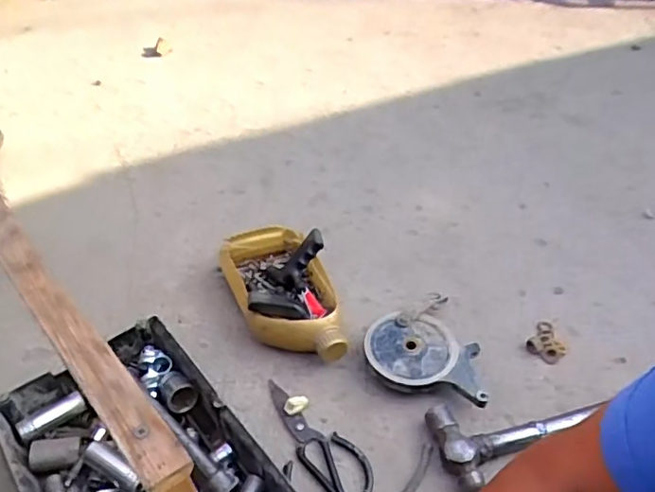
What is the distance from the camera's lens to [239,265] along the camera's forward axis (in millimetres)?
894

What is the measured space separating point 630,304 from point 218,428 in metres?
0.59

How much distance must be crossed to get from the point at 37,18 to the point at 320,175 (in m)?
0.94

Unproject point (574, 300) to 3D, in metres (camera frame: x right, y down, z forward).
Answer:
(0.356, 0.078, 0.827)

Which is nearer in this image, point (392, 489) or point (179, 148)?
point (392, 489)

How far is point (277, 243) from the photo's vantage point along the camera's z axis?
0.89 meters

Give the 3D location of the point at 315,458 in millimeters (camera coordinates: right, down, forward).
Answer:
(-14, 253, 683)

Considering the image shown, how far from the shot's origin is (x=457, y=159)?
3.259 ft

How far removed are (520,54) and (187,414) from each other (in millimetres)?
816

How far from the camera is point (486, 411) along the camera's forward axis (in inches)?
28.11

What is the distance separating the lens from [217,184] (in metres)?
1.03

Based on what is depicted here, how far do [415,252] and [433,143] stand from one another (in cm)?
22.1

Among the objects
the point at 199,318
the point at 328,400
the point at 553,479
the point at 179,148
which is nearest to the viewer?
the point at 553,479

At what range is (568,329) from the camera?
79.4cm

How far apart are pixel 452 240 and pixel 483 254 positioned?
5.2cm

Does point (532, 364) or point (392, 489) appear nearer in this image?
point (392, 489)

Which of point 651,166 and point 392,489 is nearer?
point 392,489

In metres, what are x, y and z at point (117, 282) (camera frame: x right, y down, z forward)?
(-0.325, 0.056, 0.889)

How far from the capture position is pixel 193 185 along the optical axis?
1025 mm

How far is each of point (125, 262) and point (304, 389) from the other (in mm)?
364

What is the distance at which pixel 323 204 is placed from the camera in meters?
0.98

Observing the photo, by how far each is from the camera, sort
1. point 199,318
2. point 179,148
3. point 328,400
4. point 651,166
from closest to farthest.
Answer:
point 328,400
point 199,318
point 651,166
point 179,148

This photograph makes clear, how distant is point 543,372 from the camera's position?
751mm
